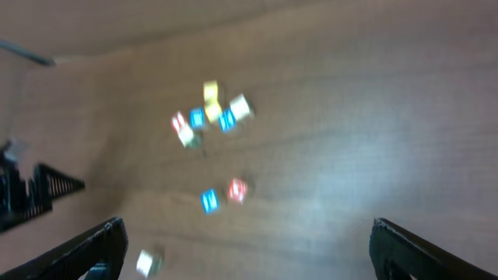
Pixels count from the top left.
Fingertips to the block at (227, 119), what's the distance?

36.8cm

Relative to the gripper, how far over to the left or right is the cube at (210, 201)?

Left: 6.4cm

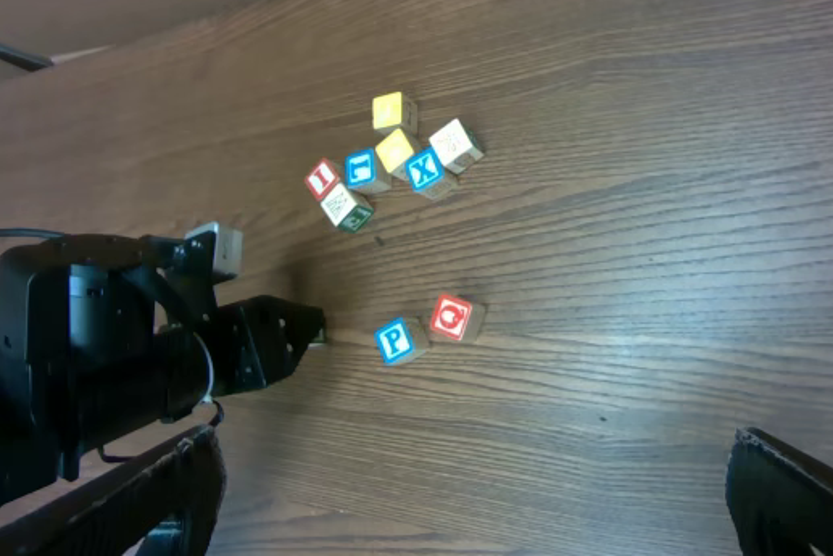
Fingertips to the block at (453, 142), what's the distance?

36.2cm

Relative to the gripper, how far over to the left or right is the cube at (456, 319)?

Left: 1.4cm

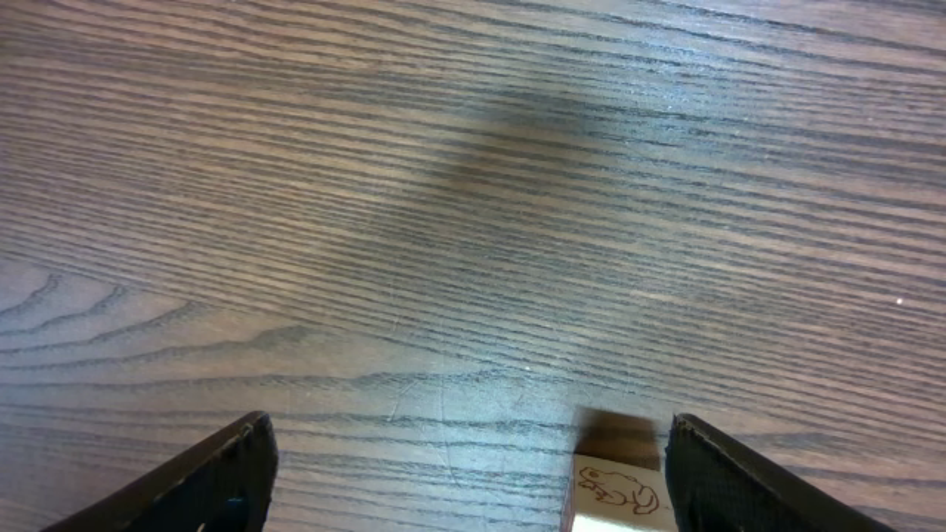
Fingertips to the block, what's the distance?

7.7cm

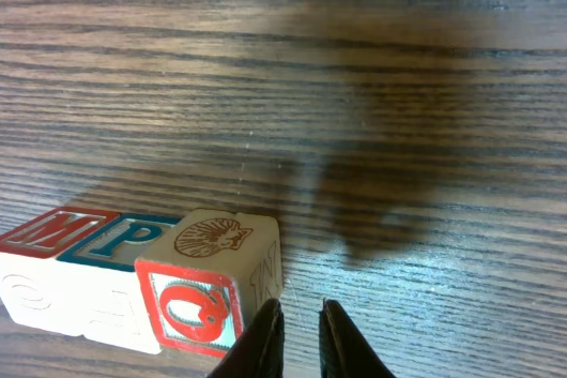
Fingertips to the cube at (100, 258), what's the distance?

6.0cm

